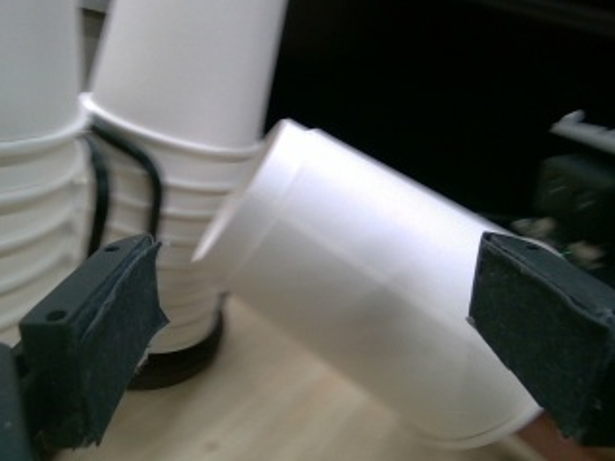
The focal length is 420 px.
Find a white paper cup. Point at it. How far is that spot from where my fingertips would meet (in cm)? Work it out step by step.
Where the fingertips would meet: pixel (310, 258), depth ≈ 11.4 cm
White paper cup: pixel (189, 52), depth ≈ 16.7 cm
Forward = object depth - fingertip depth = 16.7 - 11.4 = 5.3 cm
Right of the fingertips ≈ -4.4 cm
Down from the fingertips ≈ -7.9 cm
Straight-line distance = √(forward² + right² + down²) = √(5.3² + (-4.4)² + (-7.9)²) = 10.5 cm
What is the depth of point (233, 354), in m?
0.266
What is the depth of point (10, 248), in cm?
12.0
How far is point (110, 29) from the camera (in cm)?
17.7
